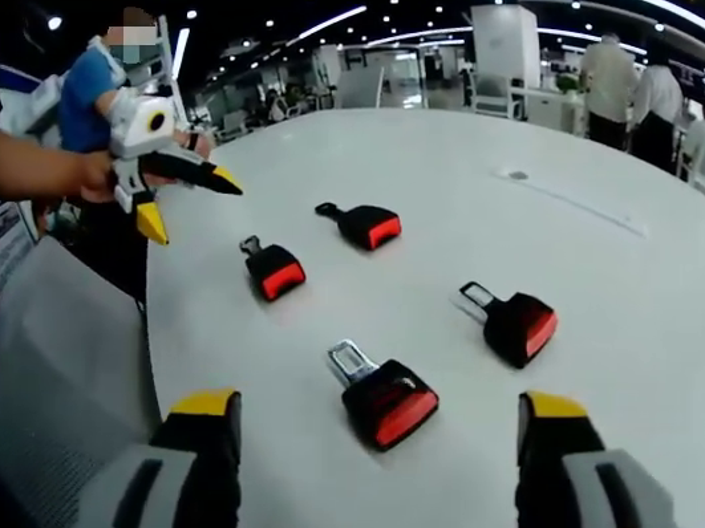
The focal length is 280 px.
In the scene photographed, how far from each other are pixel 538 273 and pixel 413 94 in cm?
628.6

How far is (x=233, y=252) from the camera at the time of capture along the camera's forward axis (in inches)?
14.67

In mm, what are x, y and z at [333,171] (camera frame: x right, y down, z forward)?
(-39, -190, 555)

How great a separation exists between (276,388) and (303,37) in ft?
23.43

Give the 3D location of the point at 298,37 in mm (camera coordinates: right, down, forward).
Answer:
(-1331, -5213, 4791)

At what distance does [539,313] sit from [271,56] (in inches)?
275.53

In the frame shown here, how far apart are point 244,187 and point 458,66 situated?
5833mm

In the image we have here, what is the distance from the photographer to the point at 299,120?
4.890 feet

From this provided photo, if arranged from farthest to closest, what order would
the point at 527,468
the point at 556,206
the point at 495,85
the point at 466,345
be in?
the point at 495,85, the point at 556,206, the point at 466,345, the point at 527,468

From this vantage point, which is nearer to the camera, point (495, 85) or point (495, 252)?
point (495, 252)

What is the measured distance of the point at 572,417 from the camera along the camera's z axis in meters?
0.07

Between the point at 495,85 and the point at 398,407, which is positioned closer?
the point at 398,407

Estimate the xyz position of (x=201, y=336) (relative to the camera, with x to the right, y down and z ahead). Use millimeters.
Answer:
(-159, 74, 255)

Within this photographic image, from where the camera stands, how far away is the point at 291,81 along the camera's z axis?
17.303 feet

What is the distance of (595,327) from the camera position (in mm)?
170

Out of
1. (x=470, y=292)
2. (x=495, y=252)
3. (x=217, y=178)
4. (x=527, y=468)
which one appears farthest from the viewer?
(x=217, y=178)

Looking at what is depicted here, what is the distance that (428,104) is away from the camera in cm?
499.0

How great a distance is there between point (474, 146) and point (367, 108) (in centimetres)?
102.1

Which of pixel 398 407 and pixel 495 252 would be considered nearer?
pixel 398 407

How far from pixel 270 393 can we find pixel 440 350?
0.442ft

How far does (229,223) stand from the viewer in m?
0.46

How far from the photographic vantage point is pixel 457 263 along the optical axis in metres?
0.27

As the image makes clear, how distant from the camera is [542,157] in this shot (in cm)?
48.7
